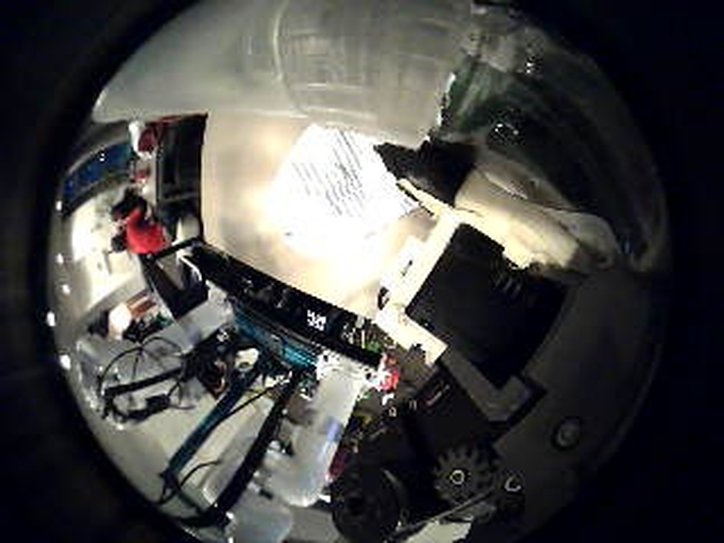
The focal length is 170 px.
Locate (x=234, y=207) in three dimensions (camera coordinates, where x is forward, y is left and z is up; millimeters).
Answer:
(368, 327, 158)

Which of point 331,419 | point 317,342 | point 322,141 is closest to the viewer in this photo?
point 322,141

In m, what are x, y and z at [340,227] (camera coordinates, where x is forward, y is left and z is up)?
(0.271, 0.031, 0.065)

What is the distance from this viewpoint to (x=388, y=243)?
0.949ft

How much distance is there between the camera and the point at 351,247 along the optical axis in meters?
0.28

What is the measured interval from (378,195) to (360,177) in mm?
39

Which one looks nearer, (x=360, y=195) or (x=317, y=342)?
(x=360, y=195)

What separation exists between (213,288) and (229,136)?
0.46 metres

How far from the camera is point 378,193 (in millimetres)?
242

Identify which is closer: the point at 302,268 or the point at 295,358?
the point at 302,268

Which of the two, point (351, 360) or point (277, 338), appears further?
point (277, 338)

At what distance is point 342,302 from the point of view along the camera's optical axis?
0.36 metres

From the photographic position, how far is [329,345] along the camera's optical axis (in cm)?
37.6

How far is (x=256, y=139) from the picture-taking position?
280mm

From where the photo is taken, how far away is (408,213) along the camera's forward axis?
0.26 m

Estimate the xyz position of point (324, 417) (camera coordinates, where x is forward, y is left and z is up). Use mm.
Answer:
(269, 71, -302)

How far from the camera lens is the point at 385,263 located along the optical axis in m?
0.30

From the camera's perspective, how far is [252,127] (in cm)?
27.2

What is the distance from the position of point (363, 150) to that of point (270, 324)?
18.01 inches

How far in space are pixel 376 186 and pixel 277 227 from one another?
9.21 inches

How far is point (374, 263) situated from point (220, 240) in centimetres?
48.0

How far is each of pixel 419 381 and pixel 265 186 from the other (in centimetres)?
184.7

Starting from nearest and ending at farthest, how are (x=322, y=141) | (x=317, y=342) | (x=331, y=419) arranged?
1. (x=322, y=141)
2. (x=331, y=419)
3. (x=317, y=342)
